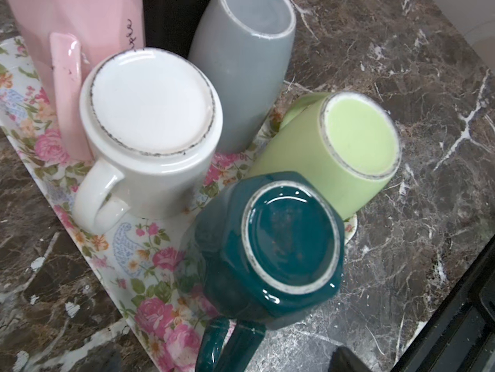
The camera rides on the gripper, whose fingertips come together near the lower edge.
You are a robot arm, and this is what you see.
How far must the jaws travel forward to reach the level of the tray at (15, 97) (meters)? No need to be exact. approx. 0.17 meters
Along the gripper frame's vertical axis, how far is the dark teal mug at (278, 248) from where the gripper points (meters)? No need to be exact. up 0.03 meters
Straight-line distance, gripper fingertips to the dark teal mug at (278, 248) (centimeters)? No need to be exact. approx. 5 centimeters
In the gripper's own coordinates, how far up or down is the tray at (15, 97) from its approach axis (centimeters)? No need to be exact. up 7 centimeters
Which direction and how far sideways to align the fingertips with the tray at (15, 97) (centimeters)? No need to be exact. left 17 centimeters
